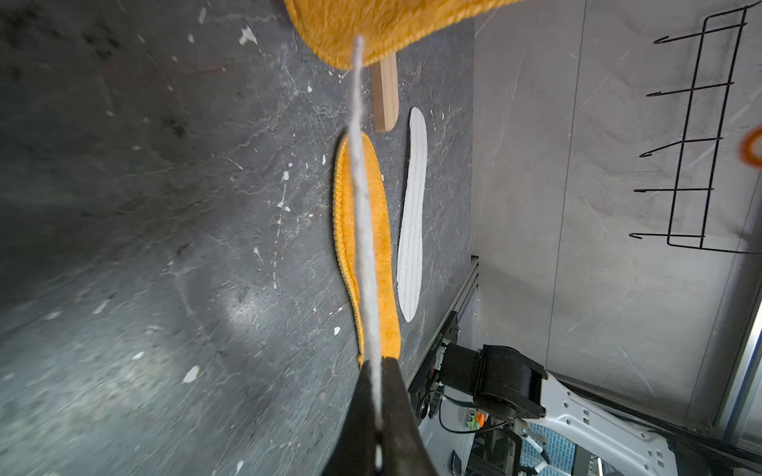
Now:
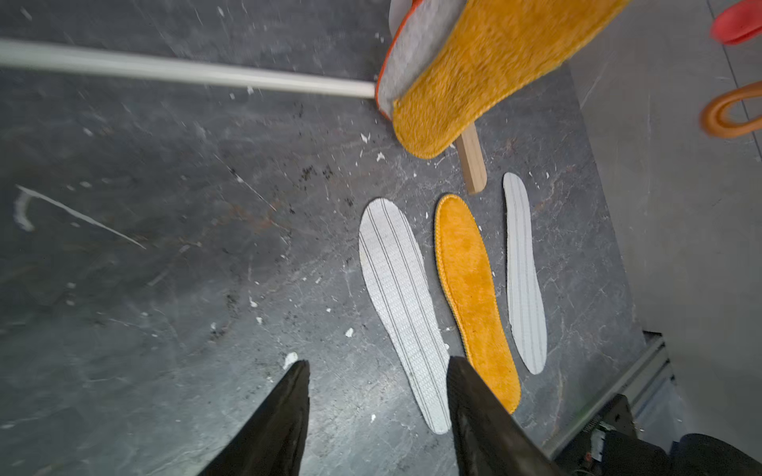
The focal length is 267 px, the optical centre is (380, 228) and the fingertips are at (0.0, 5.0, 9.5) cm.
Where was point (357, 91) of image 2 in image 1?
out of view
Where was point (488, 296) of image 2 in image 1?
[385, 262]
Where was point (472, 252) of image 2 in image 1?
[375, 211]
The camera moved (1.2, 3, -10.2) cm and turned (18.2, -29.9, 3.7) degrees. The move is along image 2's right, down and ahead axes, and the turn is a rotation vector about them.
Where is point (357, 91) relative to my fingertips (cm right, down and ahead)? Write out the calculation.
Match in image 1: out of view, so can't triangulate
Depth ~ 26.3 cm
Right of the camera ~ -2.3 cm
Down from the camera ~ -12.6 cm
From the fingertips = (right, down, depth) - fingertips = (-2.3, -12.6, 26.3) - (0.0, 5.0, 9.5) = (-2.3, -17.6, 16.8) cm
Between the fingers? no
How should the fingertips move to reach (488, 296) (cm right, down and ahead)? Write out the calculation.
Match in image 1: (385, 262)
Lens distortion: small
With the camera's turn undone = (385, 262) rotated by (-18.2, 29.9, -3.7) degrees = (558, 367)
Disparity in y = 367 - 296 = 71 px
Pixels from centre = 367 - 228 = 139 px
Depth = (focal length * move down - pixels from centre * move ahead) / disparity = (267 * 3 - 139 * (-10.2)) / 71 = (801 - (-1417.8)) / 71 = 2218.8 / 71 = 31.3 cm
Right of the camera ~ 12.8 cm
Down from the camera ~ 7.5 cm
From the fingertips = (right, down, depth) - fingertips = (12.8, 7.5, 31.3) - (0.0, 5.0, 9.5) = (12.8, 2.5, 21.8) cm
Between the fingers? no
